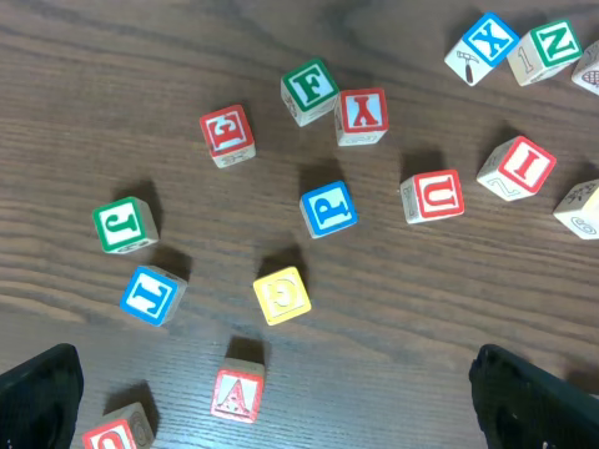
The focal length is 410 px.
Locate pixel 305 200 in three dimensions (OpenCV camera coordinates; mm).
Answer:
(3, -16, 268)

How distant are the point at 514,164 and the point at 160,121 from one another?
251mm

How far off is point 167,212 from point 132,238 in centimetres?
4.0

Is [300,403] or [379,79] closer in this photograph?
[300,403]

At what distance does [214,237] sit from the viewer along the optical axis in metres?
0.291

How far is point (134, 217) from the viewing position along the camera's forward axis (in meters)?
0.259

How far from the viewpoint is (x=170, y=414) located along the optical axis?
0.278 metres

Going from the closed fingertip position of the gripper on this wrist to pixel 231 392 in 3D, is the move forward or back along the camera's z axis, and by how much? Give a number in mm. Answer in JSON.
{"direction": "forward", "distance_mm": 158}

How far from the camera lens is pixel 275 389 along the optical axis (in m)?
0.284

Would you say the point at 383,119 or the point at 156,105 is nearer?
the point at 383,119

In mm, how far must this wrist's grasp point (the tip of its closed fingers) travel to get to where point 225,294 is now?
199

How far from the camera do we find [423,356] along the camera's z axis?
293 mm

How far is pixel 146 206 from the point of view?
0.928 ft

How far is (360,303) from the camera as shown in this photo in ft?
0.963

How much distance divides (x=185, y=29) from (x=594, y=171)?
12.83 inches

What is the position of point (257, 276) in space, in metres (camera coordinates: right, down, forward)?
(-0.031, 0.037, 0.291)

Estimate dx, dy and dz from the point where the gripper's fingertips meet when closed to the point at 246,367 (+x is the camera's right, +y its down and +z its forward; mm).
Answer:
(-28, 61, 173)

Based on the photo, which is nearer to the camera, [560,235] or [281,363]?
[281,363]

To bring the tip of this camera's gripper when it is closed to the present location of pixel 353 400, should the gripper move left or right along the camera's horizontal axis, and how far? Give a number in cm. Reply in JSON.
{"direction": "right", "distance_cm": 4.5}

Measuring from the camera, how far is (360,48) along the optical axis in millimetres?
312

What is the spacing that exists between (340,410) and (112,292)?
18.2 centimetres

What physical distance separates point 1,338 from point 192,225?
0.160 metres

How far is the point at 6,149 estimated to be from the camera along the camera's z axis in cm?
28.8

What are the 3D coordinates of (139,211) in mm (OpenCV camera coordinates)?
(-107, -9, 264)

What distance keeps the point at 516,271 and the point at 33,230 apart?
13.93 inches
